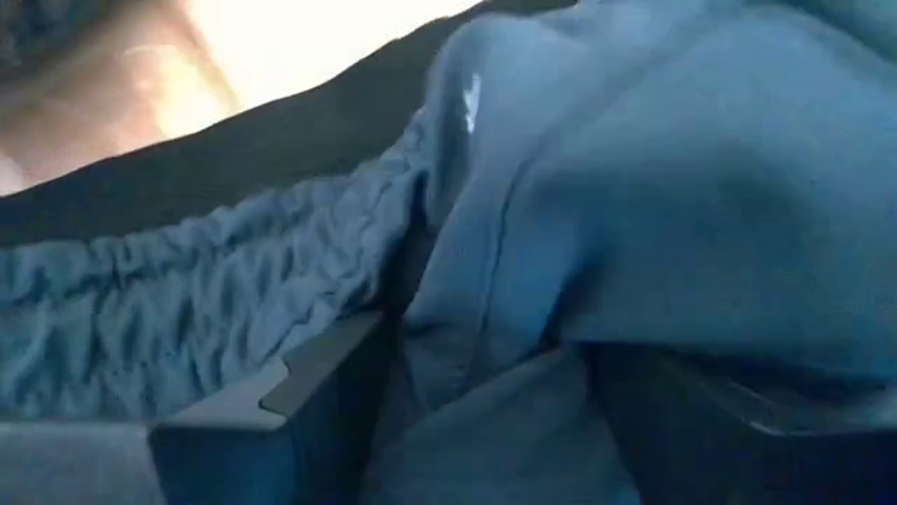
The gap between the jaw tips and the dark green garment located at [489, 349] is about 0.018 m.
